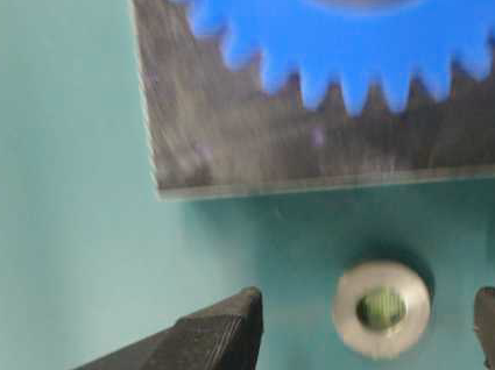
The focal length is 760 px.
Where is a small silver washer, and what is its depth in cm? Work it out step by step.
Location: (382, 308)
Edges: (333, 310), (430, 310)
Size in pixels = 430 - 333 = 97 px
True size: about 2.3 cm
Distance = focal length * true size / size in pixels = 760 * 2.3 / 97 = 18.0 cm
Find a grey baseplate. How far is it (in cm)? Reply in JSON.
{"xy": [284, 150], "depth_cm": 15.1}
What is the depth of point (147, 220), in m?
0.179
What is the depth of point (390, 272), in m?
0.179
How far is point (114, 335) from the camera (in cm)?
18.7
